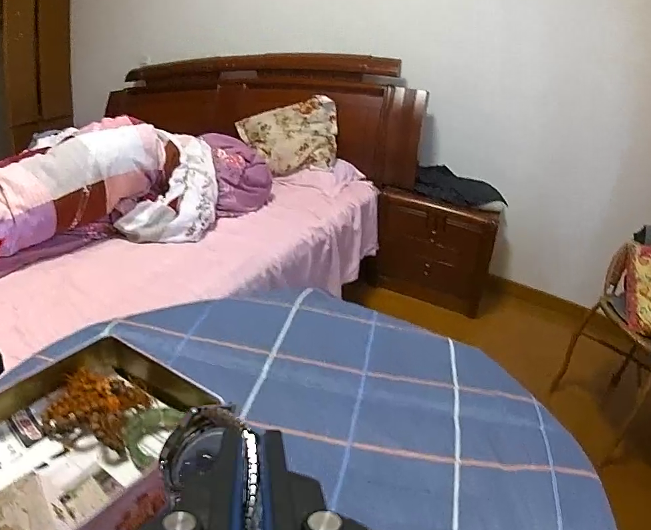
Operator: How far does the watch located at column 198, row 448 sit from the open tin box located at column 73, row 450? (in inches) A rough figure will do. Tell me briefly.
Robot: About 8 in, straight-line.
Operator: How far does the desk located at column 427, row 417 sit from the spot at pixel column 380, row 304? (in inches) A rough figure will do. Tell me briefly.
Robot: About 56 in, straight-line.
Operator: How far does the spot at pixel column 550, row 243 sit from the spot at pixel column 429, row 394? (in inches) A rough figure will do. Tell me briefly.
Robot: About 75 in, straight-line.
Operator: How far does the spot at pixel column 149, row 33 sit from the spot at pixel column 166, row 383? (in inches) A rough figure will do. Tell me briefly.
Robot: About 110 in, straight-line.
Operator: How far does the spot at pixel column 401, row 467 sit from the spot at pixel column 189, row 81? (in inches) A rough figure will do. Tell me briefly.
Robot: About 96 in, straight-line.
Operator: Under 20 in from the camera, the open tin box located at column 73, row 450? (Y/N)
Robot: Y
Operator: If you measured from the camera, would the watch located at column 198, row 448 or the spot at pixel column 166, row 383 be closer? Answer in a sentence.
Robot: Pretty sure it's the watch located at column 198, row 448.
Operator: Is the desk located at column 427, row 417 nearer the camera than the spot at pixel column 550, row 243, or is it the reverse? Answer in a sentence.
Robot: The closer one is the desk located at column 427, row 417.
